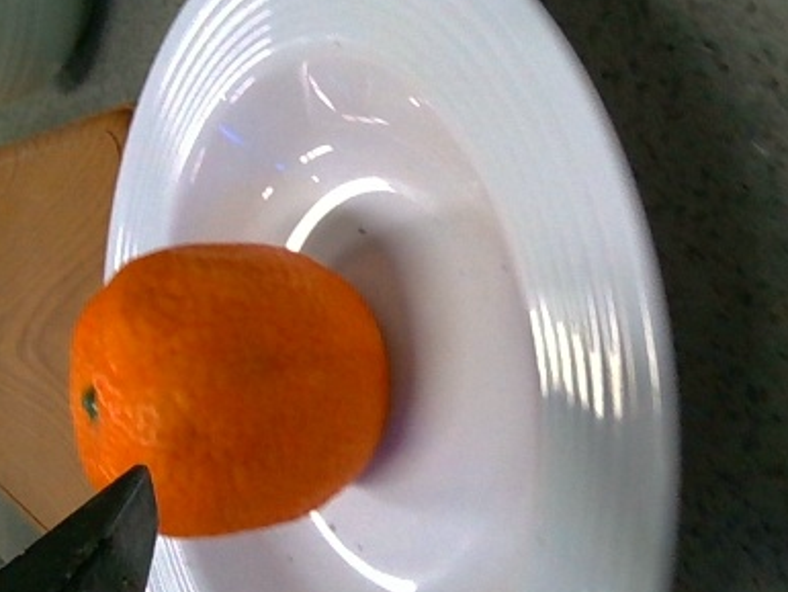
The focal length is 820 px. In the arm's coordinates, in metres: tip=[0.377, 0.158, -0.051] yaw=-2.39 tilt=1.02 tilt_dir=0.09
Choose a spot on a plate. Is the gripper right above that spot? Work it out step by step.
Plate: pixel (572, 257)
Spot straight below the gripper: (625, 464)
Error right in the picture ~ -0.010 m
Error up in the picture ~ 0.031 m
Picture right, in the arm's axes = (cos(yaw), sin(yaw)) = (cos(-2.39), sin(-2.39)) = (-0.731, -0.683)
Picture up, in the arm's axes = (-sin(yaw), cos(yaw)) = (0.683, -0.731)
Move = error right * picture right + error up * picture up = -0.010 * (-0.731, -0.683) + 0.031 * (0.683, -0.731) = (0.028, -0.016) m
New position = tip + move = (0.377, 0.158) + (0.028, -0.016) = (0.405, 0.142) m
Distance to move = sqrt(0.028**2 + (-0.016)**2) = 0.032 m
Lined up (within 0.02 m)? 0.032 >= 0.02, so no
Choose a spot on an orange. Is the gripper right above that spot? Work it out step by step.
Orange: pixel (234, 388)
Spot straight below the gripper: (625, 464)
Error right in the picture ~ -0.079 m
Error up in the picture ~ 0.006 m
Picture right, in the arm's axes = (cos(yaw), sin(yaw)) = (cos(-2.39), sin(-2.39)) = (-0.731, -0.683)
Picture up, in the arm's axes = (-sin(yaw), cos(yaw)) = (0.683, -0.731)
Move = error right * picture right + error up * picture up = -0.079 * (-0.731, -0.683) + 0.006 * (0.683, -0.731) = (0.062, 0.050) m
New position = tip + move = (0.377, 0.158) + (0.062, 0.050) = (0.439, 0.208) m
Distance to move = sqrt(0.062**2 + 0.050**2) = 0.080 m
Lined up (within 0.02 m)? 0.080 >= 0.02, so no
